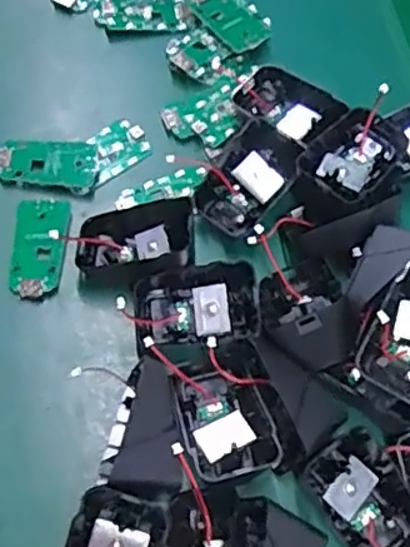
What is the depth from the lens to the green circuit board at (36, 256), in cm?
41.8
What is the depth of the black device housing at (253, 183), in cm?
42.7
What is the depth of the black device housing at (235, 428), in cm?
36.5
